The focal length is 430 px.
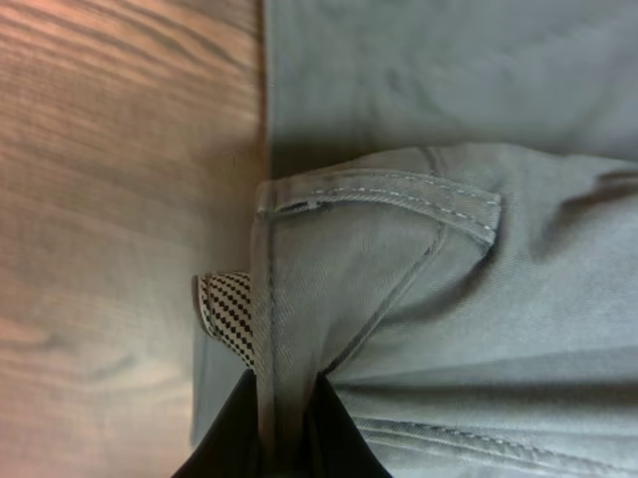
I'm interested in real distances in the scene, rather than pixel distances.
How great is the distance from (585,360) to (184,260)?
0.216 m

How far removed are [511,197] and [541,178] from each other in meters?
0.016

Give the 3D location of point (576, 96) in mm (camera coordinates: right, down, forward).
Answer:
(112, -62, 195)

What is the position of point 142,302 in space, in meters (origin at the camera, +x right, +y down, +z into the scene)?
(-0.087, 0.031, 0.206)

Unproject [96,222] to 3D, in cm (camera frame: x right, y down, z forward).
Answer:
(-10.3, -0.8, 19.1)

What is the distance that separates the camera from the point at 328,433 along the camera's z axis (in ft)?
0.216

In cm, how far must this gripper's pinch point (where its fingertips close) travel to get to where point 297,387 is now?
0.8

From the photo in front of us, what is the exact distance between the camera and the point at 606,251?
21.7 cm

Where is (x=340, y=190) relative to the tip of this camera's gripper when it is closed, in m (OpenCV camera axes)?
(0.017, -0.055, 0.099)

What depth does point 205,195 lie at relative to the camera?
0.193m

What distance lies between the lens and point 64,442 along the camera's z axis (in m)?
0.227

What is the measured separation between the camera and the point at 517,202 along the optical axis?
20.9cm

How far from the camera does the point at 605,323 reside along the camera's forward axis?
23.2 centimetres

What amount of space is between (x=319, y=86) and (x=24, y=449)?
0.247m

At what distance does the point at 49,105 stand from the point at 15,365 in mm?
134

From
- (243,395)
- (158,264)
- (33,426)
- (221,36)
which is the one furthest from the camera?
(33,426)

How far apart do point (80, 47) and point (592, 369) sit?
29.3 cm

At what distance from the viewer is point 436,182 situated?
0.658ft

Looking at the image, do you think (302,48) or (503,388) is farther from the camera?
(503,388)

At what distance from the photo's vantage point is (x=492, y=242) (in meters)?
0.212

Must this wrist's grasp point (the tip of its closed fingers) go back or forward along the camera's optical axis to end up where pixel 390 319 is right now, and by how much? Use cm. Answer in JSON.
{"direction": "forward", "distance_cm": 11.3}

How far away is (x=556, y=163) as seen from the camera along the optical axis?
0.672 ft

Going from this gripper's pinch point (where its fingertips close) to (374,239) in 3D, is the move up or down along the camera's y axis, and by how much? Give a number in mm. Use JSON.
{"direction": "up", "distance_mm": 34}

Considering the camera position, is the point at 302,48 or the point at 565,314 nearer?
the point at 302,48

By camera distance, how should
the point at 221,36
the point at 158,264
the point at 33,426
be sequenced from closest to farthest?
1. the point at 221,36
2. the point at 158,264
3. the point at 33,426

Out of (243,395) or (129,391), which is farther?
(129,391)

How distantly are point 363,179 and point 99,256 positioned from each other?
128mm
